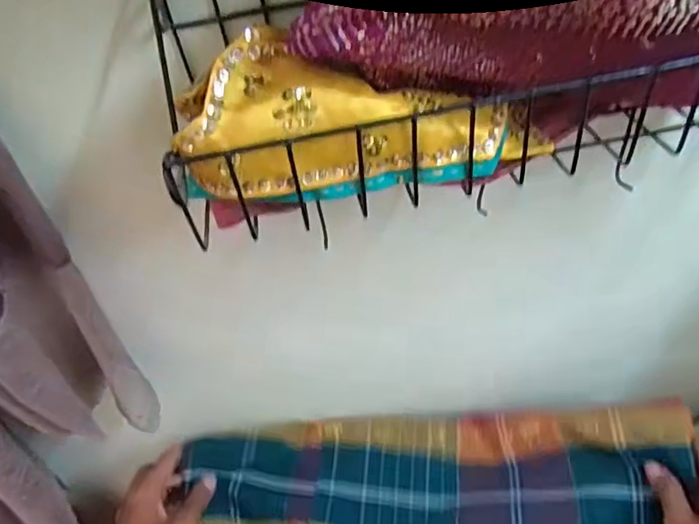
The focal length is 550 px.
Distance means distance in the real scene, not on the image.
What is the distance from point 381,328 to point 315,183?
0.879 feet

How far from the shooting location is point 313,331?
490mm

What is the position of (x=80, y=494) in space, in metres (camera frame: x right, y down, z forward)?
(-0.286, 0.247, 0.583)

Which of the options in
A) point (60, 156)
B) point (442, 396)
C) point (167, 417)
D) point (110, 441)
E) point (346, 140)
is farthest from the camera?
point (110, 441)

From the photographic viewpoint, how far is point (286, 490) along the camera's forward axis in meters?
0.517

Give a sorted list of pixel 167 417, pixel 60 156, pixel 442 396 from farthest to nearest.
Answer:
pixel 442 396, pixel 167 417, pixel 60 156

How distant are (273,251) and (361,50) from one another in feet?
0.805

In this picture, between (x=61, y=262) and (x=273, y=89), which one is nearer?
(x=273, y=89)

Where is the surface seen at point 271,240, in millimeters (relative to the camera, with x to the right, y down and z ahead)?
(-64, -17, 446)

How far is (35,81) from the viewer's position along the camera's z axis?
0.982ft

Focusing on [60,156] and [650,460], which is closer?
[60,156]

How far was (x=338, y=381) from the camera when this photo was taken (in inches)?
20.12

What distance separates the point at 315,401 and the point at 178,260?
188 mm

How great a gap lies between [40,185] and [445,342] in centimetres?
34.6

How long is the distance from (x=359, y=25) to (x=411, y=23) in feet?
0.075

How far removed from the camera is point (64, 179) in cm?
33.5

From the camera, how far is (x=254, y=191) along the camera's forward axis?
0.823ft

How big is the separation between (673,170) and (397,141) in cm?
28.7

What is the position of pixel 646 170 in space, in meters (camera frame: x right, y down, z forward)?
(0.224, -0.069, 0.412)

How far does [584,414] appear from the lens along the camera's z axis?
0.512 m

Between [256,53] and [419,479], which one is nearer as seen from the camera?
[256,53]

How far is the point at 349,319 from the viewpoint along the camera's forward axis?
1.611 ft

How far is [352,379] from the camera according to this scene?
512mm
